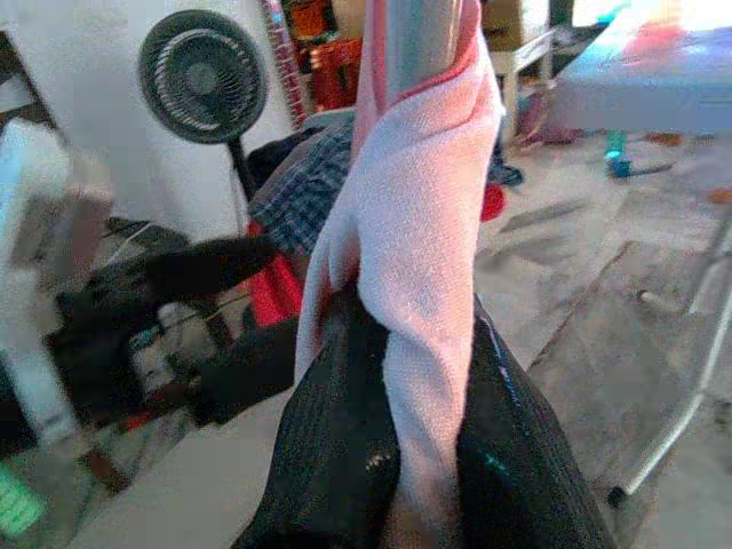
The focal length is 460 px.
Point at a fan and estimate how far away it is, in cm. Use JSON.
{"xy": [201, 69], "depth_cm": 90.6}
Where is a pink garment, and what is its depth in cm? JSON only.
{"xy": [400, 231], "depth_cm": 6.2}
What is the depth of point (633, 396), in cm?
94.1
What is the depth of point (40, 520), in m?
0.933
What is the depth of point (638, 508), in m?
0.792
